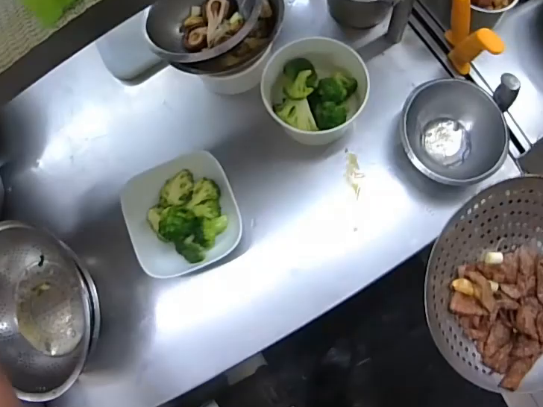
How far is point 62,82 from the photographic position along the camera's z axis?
695mm

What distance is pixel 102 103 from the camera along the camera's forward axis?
2.254 feet

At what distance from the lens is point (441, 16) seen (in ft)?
2.159

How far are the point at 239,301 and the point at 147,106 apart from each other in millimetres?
322

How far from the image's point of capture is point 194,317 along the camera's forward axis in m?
0.622

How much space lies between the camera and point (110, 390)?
601 mm

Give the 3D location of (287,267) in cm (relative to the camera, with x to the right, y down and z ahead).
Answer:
(2.2, 8.5, 61.4)

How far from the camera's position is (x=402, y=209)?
60.9 centimetres

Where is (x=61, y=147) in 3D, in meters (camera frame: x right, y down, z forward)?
(-0.341, -0.085, 0.685)

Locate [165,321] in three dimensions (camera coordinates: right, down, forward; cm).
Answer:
(-15.1, 17.0, 63.0)

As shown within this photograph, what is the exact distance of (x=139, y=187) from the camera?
0.608 metres

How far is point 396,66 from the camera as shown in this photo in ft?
2.186

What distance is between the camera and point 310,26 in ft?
2.180
